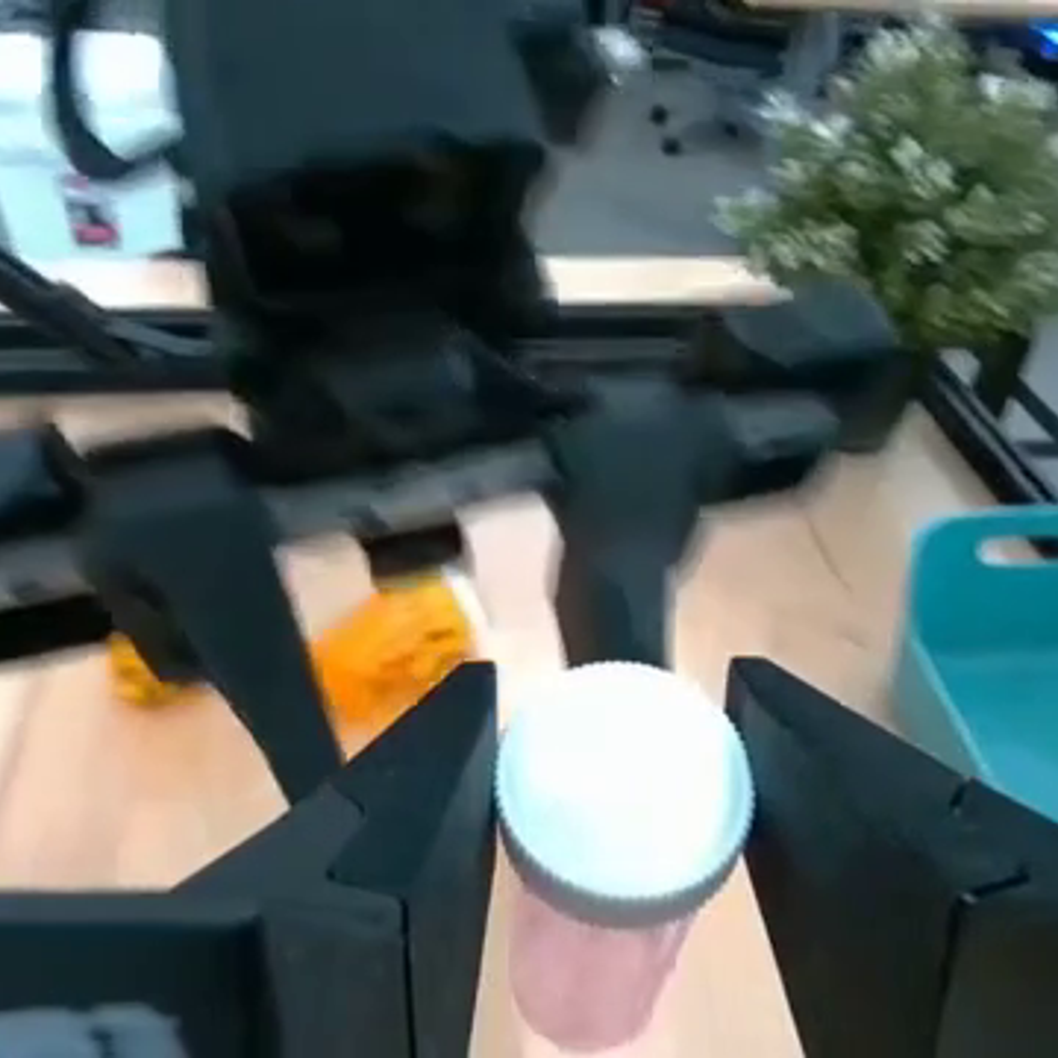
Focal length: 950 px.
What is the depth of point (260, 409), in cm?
17.1
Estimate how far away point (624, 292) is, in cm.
67.7
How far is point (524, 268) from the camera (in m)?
0.178
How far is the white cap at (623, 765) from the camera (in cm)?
9.5
